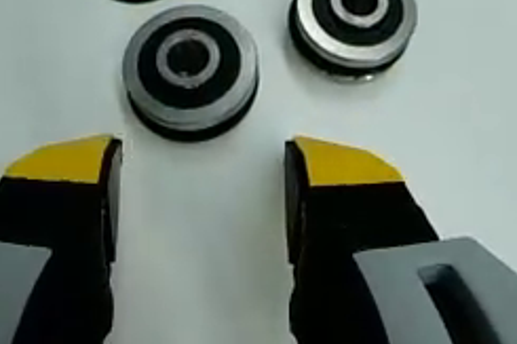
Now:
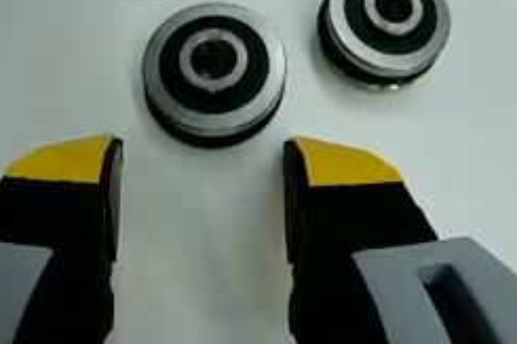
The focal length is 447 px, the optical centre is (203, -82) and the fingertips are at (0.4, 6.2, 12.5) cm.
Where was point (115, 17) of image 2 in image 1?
[97, 24]
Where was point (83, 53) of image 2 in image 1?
[69, 59]
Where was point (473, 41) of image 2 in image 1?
[444, 30]
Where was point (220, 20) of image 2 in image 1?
[194, 21]
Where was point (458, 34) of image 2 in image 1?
[426, 25]
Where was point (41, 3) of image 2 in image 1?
[28, 14]
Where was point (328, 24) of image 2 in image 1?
[297, 20]
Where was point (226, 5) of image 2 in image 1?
[200, 7]
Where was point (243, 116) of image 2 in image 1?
[218, 109]
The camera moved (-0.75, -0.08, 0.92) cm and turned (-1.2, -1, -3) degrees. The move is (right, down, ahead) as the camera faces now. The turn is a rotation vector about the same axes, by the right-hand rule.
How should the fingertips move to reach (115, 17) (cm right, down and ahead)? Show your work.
Same point in image 1: (97, 24)
Lens distortion: too large to triangulate
Depth by eye ≈ 15.6 cm
Right of the camera ≈ -3.2 cm
Down from the camera ≈ 3.6 cm
Offset = (right, down, depth) − fingertips = (-3.2, 3.6, 15.6) − (0.4, 6.2, 12.5) = (-3.6, -2.6, 3.1) cm
Between the fingers? no
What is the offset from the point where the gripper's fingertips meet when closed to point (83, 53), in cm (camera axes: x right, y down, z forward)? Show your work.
Same point in image 1: (69, 59)
Lens distortion: too large to triangulate
Depth by eye ≈ 14.6 cm
Right of the camera ≈ -4.2 cm
Down from the camera ≈ 4.7 cm
Offset = (right, down, depth) − fingertips = (-4.2, 4.7, 14.6) − (0.4, 6.2, 12.5) = (-4.6, -1.5, 2.1) cm
Between the fingers? no
